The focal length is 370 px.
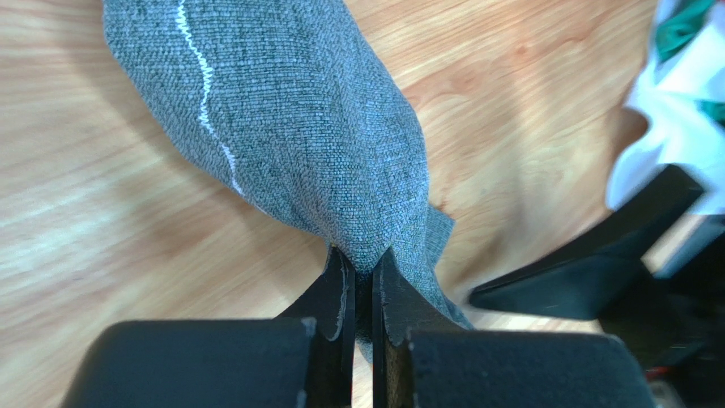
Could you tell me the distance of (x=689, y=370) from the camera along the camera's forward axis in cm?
16.8

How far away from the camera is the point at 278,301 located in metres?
0.16

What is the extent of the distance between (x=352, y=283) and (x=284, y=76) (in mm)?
64

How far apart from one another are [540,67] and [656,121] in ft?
0.35

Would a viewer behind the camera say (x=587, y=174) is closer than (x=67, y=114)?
No

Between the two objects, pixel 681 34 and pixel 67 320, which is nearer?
pixel 67 320

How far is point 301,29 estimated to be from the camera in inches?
4.24

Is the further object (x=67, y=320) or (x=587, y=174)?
(x=587, y=174)

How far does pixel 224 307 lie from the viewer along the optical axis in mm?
151

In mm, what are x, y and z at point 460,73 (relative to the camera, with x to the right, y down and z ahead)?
(49, -71, 193)

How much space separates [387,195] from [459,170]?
0.313 ft

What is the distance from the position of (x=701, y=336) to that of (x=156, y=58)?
0.757 feet

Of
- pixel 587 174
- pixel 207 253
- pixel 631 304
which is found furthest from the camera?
pixel 587 174

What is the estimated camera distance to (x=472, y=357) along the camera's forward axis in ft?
0.10

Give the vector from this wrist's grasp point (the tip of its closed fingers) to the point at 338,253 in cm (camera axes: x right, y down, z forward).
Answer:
(-0.9, -0.3, -2.4)

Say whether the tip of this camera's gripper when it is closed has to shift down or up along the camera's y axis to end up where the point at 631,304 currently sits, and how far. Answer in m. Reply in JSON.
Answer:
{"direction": "down", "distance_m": 0.031}

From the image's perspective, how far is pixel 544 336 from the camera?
3.3 centimetres

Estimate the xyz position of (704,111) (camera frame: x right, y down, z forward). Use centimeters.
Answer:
(26.5, -7.6, 28.6)

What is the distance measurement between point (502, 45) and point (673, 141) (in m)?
0.16

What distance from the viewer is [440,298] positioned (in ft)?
0.57

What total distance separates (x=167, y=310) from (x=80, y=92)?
81 mm

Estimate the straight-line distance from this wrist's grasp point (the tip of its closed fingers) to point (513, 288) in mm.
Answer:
92

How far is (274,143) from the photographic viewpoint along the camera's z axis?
0.12 m

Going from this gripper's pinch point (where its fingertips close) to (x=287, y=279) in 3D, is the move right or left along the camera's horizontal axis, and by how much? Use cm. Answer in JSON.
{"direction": "left", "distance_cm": 3.5}

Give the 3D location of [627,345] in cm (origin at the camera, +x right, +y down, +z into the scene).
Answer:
(13.2, 7.0, 18.5)

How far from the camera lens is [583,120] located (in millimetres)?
256

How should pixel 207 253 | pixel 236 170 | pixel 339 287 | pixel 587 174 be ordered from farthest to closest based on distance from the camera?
pixel 587 174, pixel 207 253, pixel 236 170, pixel 339 287
